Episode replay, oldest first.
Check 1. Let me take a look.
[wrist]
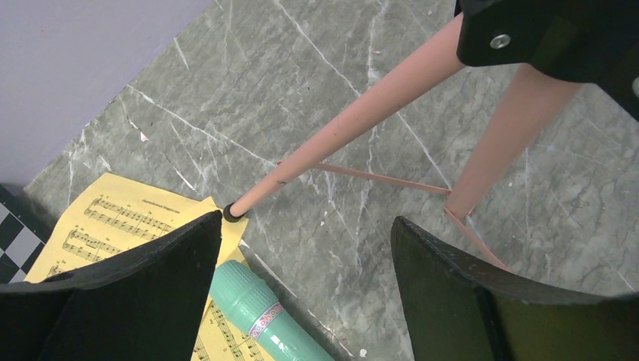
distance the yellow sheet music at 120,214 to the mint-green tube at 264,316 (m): 0.21
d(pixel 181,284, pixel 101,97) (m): 0.44
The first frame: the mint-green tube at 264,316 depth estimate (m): 0.27
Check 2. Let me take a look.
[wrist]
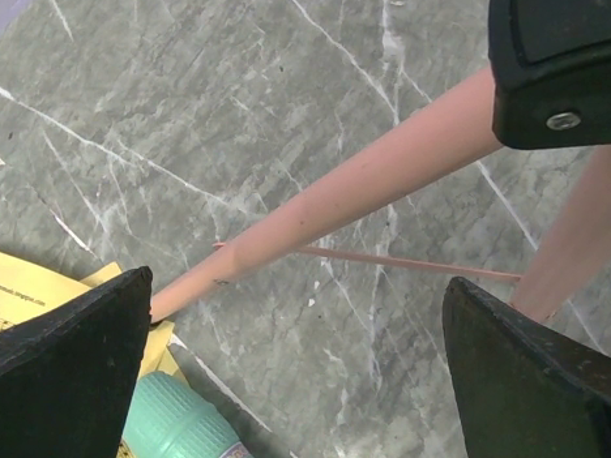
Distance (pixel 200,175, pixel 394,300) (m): 0.15
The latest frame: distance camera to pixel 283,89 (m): 0.37
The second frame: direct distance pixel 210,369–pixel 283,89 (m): 0.18
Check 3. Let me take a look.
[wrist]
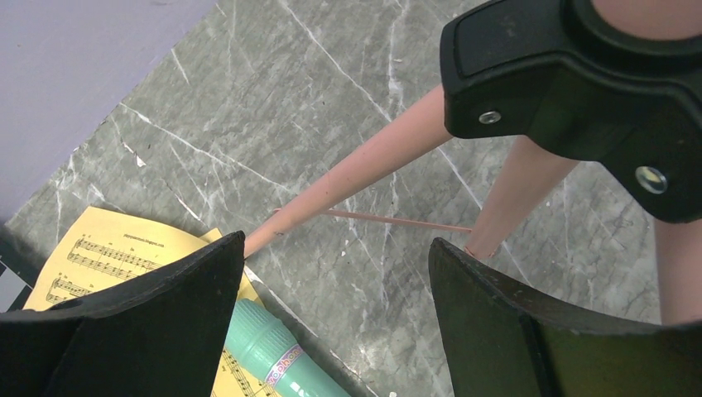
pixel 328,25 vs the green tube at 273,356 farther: pixel 328,25
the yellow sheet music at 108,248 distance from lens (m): 0.35
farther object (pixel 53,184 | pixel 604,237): pixel 53,184
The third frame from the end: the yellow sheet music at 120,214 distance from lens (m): 0.36
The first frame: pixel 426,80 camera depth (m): 0.11
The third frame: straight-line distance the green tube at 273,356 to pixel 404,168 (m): 0.20
